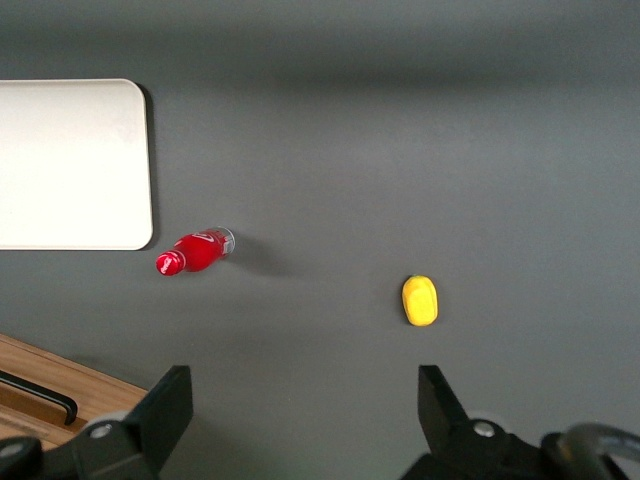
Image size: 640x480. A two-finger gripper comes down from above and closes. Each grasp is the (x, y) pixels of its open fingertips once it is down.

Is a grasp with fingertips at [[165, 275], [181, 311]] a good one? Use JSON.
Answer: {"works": false, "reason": "finger_hits_object"}

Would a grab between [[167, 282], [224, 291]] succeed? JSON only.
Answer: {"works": false, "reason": "misses"}

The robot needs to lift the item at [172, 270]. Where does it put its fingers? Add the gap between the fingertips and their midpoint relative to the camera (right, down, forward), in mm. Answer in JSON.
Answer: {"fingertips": [[174, 239], [192, 275]], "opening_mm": 49, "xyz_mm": [-173, 21, 472]}

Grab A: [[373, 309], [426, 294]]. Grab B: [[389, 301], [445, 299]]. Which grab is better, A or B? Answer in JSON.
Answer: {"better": "B", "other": "finger_hits_object"}

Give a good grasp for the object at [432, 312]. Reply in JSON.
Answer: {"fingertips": [[394, 298], [439, 297]]}

